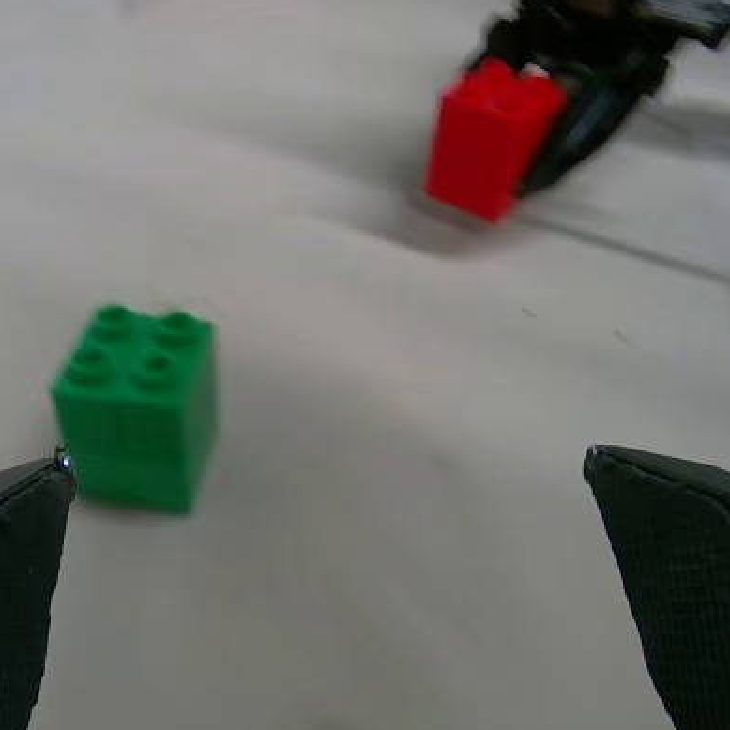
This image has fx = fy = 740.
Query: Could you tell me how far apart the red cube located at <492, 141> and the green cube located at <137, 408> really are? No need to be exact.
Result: ~6 inches
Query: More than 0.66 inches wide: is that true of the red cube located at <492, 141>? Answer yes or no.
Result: Yes
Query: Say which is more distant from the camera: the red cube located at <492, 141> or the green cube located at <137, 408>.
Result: The red cube
